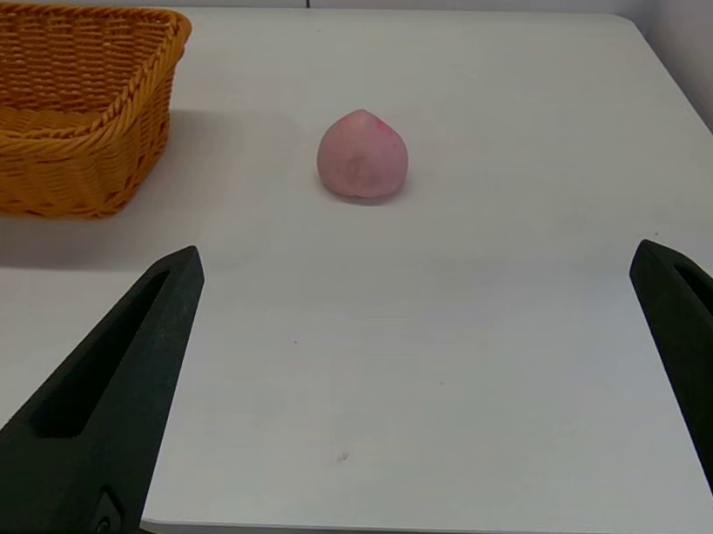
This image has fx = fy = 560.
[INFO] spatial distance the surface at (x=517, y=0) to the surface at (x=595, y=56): 125 mm
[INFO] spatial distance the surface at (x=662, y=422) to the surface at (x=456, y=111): 303 mm
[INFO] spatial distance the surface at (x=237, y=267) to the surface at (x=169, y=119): 196 mm
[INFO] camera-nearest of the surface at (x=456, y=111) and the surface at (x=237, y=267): the surface at (x=237, y=267)
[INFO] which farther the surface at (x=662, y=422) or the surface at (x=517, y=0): the surface at (x=517, y=0)
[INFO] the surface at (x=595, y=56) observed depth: 547 mm
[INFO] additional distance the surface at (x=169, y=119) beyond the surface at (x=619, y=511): 241 mm
